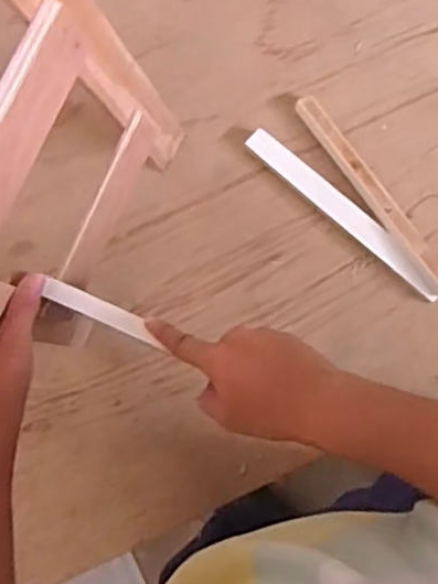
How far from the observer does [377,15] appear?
0.73 metres

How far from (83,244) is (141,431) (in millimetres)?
202

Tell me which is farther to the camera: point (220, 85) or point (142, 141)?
point (220, 85)

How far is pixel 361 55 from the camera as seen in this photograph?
73.0 centimetres

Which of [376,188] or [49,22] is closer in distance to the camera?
[49,22]

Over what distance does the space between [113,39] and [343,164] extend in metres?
0.28

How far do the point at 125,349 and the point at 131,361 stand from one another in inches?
0.53

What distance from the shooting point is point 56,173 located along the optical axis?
756 mm

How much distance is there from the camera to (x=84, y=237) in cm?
61.4

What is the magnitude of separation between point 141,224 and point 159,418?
194 mm

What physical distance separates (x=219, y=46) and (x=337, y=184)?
20.3 cm

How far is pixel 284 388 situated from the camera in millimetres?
467

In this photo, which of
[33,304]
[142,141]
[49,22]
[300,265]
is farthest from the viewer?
[300,265]

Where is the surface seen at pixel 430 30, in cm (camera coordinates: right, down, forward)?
(23.1, -28.7, 72.2)

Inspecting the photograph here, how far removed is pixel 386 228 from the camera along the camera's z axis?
0.69m

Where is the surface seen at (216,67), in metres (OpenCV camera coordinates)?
(-0.003, -0.245, 0.743)

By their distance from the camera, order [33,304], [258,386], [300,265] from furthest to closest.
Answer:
[300,265] → [33,304] → [258,386]

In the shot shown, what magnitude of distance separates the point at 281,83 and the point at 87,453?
16.73 inches

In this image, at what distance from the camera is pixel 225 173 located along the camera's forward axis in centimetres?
72.8

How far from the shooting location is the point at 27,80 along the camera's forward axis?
17.24 inches

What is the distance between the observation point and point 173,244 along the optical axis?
2.359 feet

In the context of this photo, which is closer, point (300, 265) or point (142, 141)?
point (142, 141)

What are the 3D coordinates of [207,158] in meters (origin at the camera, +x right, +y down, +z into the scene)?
(-0.011, -0.142, 0.732)
